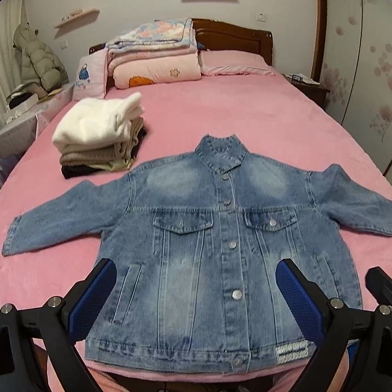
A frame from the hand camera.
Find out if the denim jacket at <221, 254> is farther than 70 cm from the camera No
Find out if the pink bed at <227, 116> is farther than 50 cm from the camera Yes
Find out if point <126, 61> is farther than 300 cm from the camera No
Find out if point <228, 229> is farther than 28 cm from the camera Yes
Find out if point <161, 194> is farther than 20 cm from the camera Yes
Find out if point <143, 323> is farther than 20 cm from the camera Yes
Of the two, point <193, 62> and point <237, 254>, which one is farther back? Point <193, 62>
